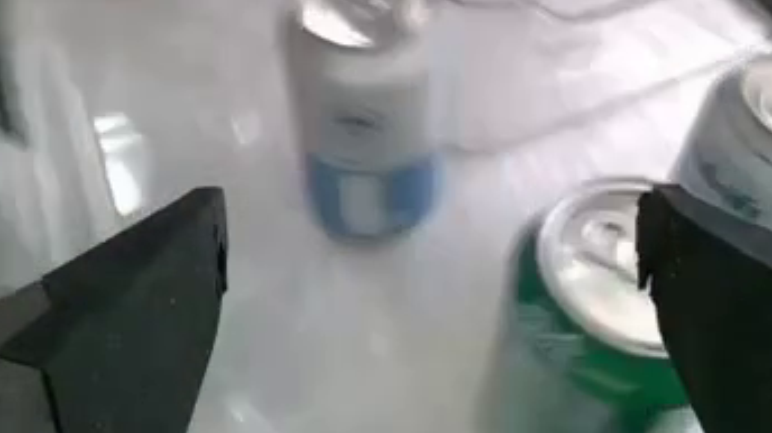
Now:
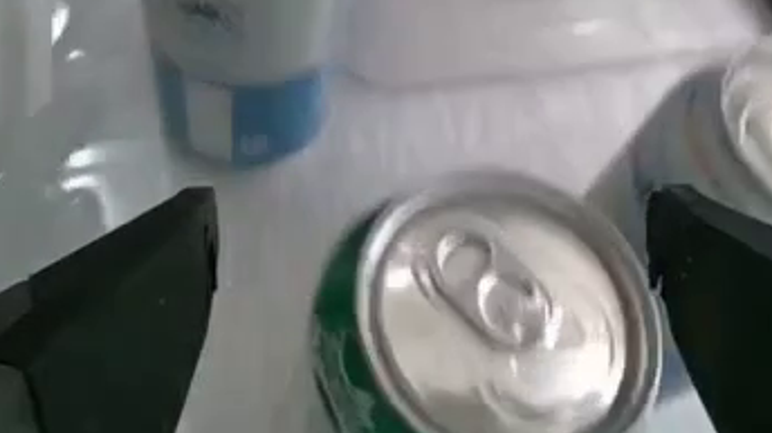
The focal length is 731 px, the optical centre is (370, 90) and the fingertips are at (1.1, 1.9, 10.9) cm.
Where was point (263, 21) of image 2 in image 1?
[397, 122]
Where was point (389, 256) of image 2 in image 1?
[562, 249]
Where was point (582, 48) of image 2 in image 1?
[625, 83]
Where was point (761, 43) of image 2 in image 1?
[766, 52]
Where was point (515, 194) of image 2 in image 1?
[629, 190]
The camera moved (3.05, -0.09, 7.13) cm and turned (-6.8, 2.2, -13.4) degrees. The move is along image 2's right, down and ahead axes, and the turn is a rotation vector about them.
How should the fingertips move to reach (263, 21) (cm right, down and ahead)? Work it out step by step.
In image 1: (397, 122)
Lens distortion: small
Without the rotation = (397, 122) rotated by (6.8, -2.2, 13.4) degrees = (371, 38)
Disparity in x = 371 - 263 = 108 px
Pixels from centre = 371 - 370 = 1 px
Depth = (focal length * move right - pixels from centre * move ahead) / disparity = (731 * 3.05 - 1 * 7.13) / 108 = (2229.55 - 7.13) / 108 = 2222.42 / 108 = 20.6 cm
Right of the camera = (x - centre x) * depth / focal length = (263 - 370) * 20.6 / 731 = -3.0 cm
Down from the camera = (y - centre y) * depth / focal length = (21 - 90) * 20.6 / 731 = -1.9 cm
Offset = (right, down, depth) - fingertips = (-3.0, -1.9, 20.6) - (1.1, 1.9, 10.9) = (-4.1, -3.8, 9.7) cm
Between the fingers? no
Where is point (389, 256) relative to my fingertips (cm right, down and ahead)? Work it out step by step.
In image 1: (562, 249)
Lens distortion: small
Without the rotation = (562, 249) rotated by (6.8, -2.2, 13.4) degrees = (498, 195)
Disparity in x = 498 - 389 = 109 px
Pixels from centre = 498 - 370 = 128 px
Depth = (focal length * move right - pixels from centre * move ahead) / disparity = (731 * 3.05 - 128 * 7.13) / 109 = (2229.55 - 912.64) / 109 = 1316.91 / 109 = 12.1 cm
Right of the camera = (x - centre x) * depth / focal length = (389 - 370) * 12.1 / 731 = 0.3 cm
Down from the camera = (y - centre y) * depth / focal length = (256 - 90) * 12.1 / 731 = 2.7 cm
Offset = (right, down, depth) - fingertips = (0.3, 2.7, 12.1) - (1.1, 1.9, 10.9) = (-0.8, 0.8, 1.2) cm
Between the fingers? maybe
